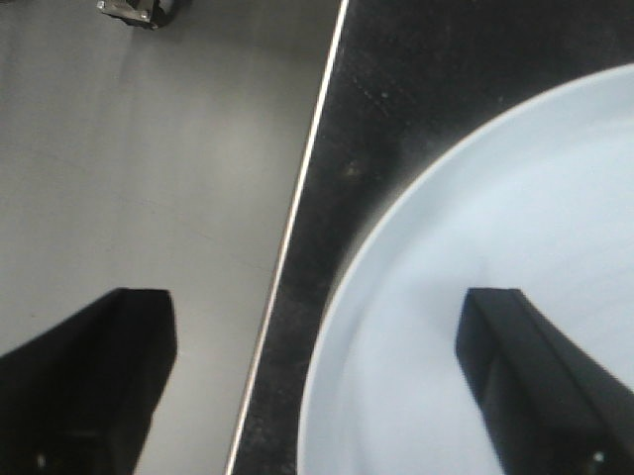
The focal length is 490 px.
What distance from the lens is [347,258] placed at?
0.130 metres

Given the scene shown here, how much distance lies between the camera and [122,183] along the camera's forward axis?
3.157ft

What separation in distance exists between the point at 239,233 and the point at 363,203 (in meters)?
0.819

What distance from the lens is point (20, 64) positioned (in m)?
0.985

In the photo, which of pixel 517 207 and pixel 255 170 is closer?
pixel 517 207

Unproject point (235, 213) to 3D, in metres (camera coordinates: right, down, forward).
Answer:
(-0.135, -0.004, 0.937)

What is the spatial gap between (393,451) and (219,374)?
0.862 metres

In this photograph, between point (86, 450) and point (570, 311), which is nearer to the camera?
point (86, 450)

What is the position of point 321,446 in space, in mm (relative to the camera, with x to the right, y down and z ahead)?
(4, 60, 128)

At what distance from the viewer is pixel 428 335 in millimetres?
133

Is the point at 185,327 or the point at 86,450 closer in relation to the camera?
the point at 86,450

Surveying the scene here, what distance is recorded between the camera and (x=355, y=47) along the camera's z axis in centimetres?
13.0

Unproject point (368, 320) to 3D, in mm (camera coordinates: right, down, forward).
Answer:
(16, 27, 129)

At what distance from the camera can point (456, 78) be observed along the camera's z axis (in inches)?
5.00

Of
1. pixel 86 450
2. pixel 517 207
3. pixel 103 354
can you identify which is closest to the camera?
pixel 86 450

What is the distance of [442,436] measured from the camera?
0.430ft

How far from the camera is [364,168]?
12.9 centimetres

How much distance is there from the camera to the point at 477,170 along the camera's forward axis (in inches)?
4.74

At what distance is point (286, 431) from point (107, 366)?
0.058 meters

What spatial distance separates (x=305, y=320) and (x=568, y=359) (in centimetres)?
6.2

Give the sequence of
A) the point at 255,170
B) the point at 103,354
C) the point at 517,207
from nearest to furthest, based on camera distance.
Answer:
the point at 103,354, the point at 517,207, the point at 255,170

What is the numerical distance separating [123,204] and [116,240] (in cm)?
7.3

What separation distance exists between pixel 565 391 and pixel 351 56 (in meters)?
0.091
